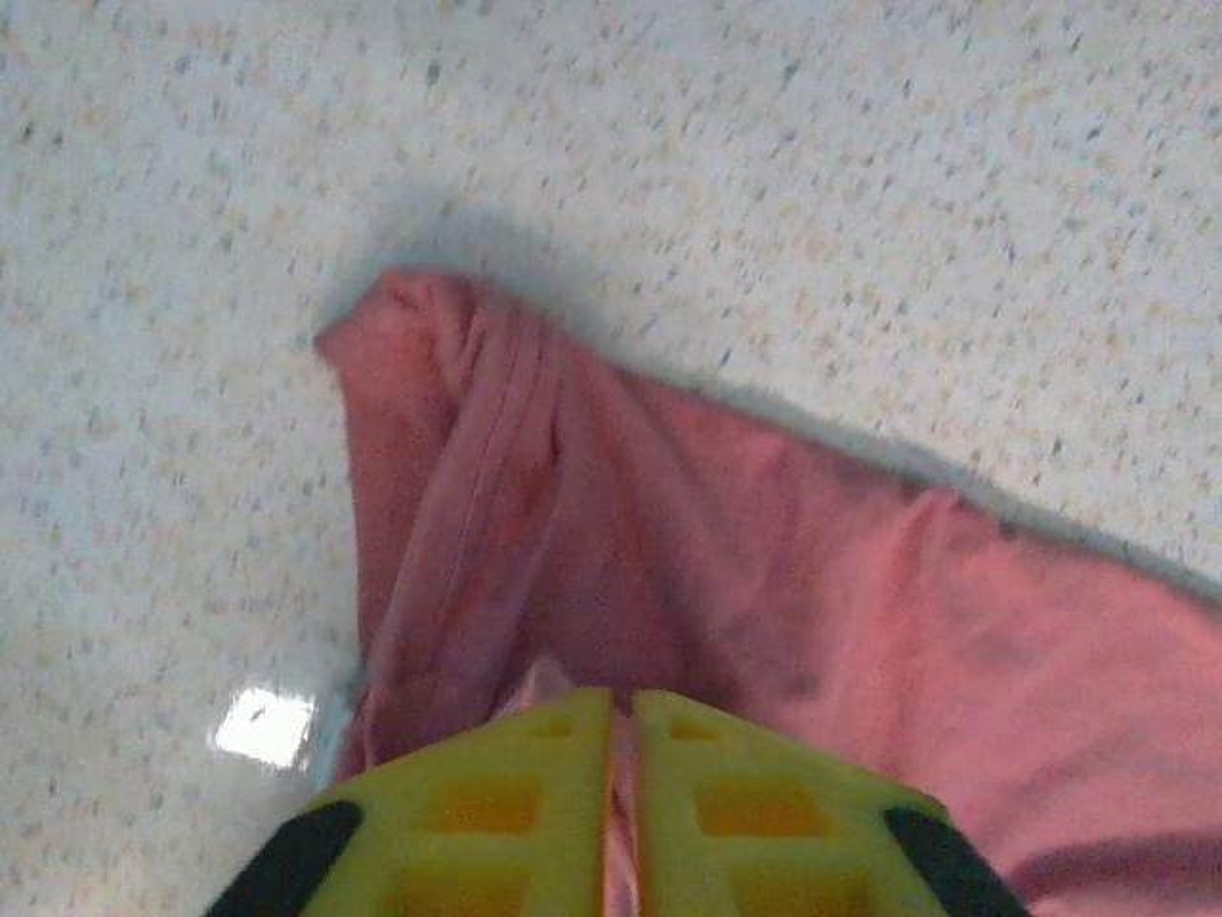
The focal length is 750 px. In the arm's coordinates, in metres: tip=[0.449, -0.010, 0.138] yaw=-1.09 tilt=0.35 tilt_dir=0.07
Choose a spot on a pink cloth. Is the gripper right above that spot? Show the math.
Pink cloth: at (566, 511)
Going straight down, the gripper lands at: (566, 528)
Error right in the image ~ 0.000 m
Error up in the image ~ 0.004 m
Image right, in the arm's axes = (cos(yaw), sin(yaw)) = (cos(-1.09), sin(-1.09)) = (0.462, -0.887)
Image up, in the arm's axes = (-sin(yaw), cos(yaw)) = (0.887, 0.462)
Move = error right * image right + error up * image up = 0.000 * (0.462, -0.887) + 0.004 * (0.887, 0.462) = (0.004, 0.002) m
Target = tip + move = (0.449, -0.010) + (0.004, 0.002) = (0.453, -0.008) m
Length of the move = sqrt(0.004**2 + 0.002**2) = 0.004 m
Lined up (within 0.02 m)? 0.004 < 0.02, so yes
